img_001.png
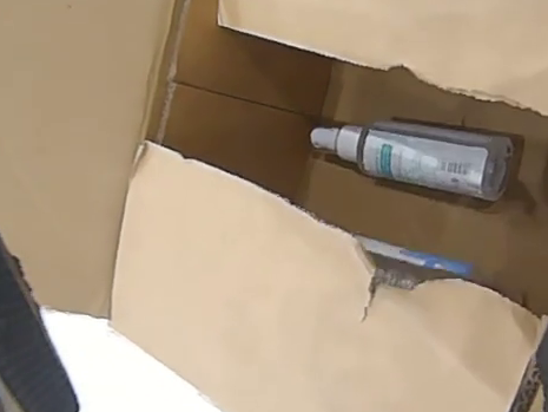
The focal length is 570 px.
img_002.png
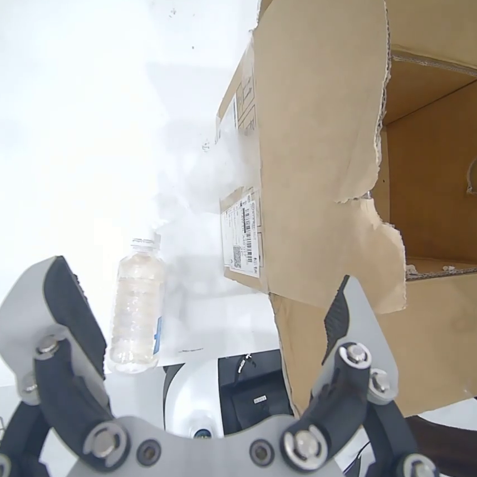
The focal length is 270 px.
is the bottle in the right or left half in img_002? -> Left
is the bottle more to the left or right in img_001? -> Right
